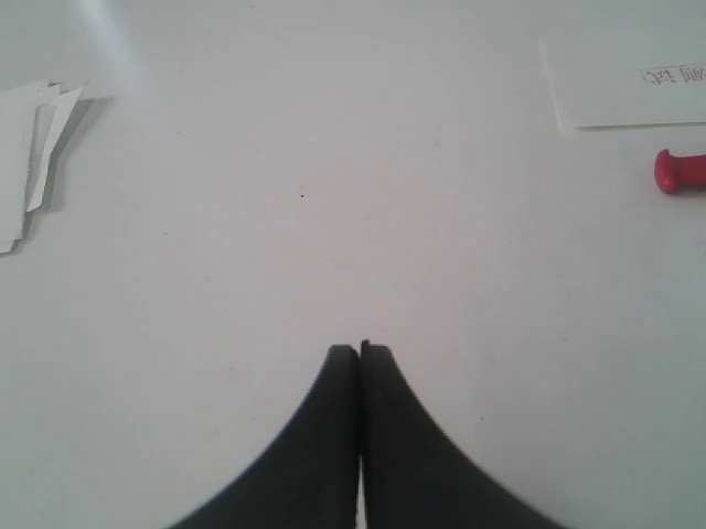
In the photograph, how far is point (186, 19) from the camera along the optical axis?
0.488 meters

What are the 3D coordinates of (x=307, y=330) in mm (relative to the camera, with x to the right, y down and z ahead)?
(-21, 42, 252)

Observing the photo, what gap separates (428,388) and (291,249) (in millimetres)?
105

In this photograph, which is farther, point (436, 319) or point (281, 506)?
point (436, 319)

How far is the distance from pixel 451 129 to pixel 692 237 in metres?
0.142

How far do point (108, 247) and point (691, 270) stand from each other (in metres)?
0.295

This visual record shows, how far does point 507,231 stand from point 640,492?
12.6 cm

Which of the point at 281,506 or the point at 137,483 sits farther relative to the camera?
the point at 137,483

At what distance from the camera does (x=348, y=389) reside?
0.094 meters

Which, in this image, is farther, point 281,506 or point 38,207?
point 38,207

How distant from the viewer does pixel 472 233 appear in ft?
0.910

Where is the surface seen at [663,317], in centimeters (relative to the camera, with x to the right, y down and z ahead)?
(13.2, 3.3, 23.2)

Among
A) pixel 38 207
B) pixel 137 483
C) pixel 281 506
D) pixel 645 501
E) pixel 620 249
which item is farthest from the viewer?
pixel 38 207

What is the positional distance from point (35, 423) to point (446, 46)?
1.122 ft

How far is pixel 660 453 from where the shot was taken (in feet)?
0.648

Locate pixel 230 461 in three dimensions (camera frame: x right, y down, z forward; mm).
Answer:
(-48, 88, 218)

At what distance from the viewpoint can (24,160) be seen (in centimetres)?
37.2

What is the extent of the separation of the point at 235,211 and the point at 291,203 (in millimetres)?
33

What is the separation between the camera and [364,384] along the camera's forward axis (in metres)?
0.096

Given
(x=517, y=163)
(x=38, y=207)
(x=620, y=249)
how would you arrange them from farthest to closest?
(x=38, y=207) > (x=517, y=163) > (x=620, y=249)

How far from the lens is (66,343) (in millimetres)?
268

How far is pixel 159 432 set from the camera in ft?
0.756

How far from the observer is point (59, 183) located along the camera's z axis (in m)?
0.353
